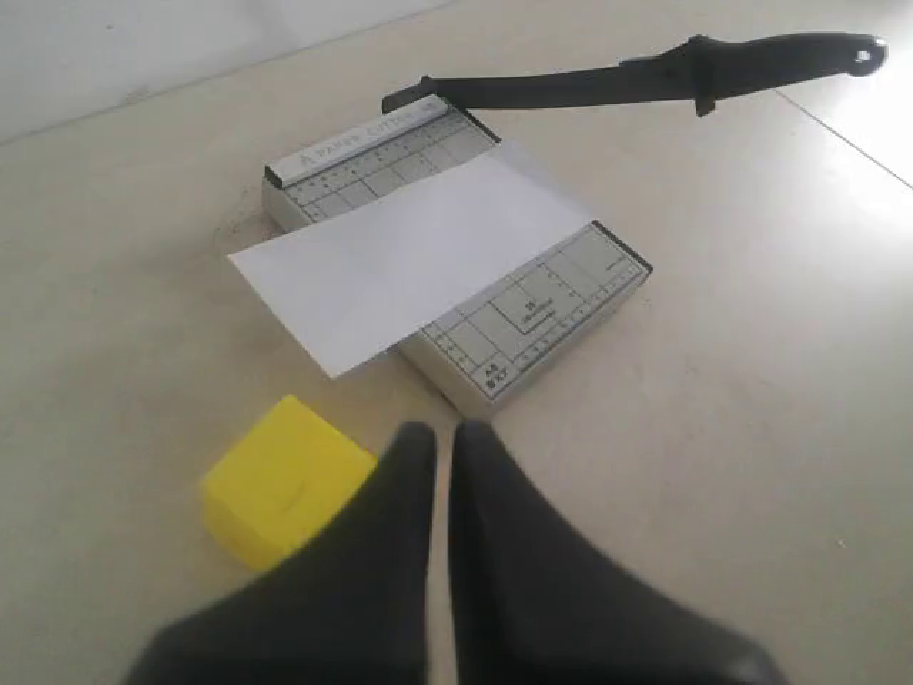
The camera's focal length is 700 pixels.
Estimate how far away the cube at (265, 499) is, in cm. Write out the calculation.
Actual span: about 8.5 cm
Edge pixels: (222, 546), (333, 427)
Apparent span = sqrt((333 - 222)^2 + (546 - 427)^2) = 163 px
Distance from the camera = focal length * actual span / apparent span = 700 * 8.5 / 163 = 36.5 cm
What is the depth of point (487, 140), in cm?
57.8
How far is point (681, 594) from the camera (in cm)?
41.1
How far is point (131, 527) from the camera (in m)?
0.37
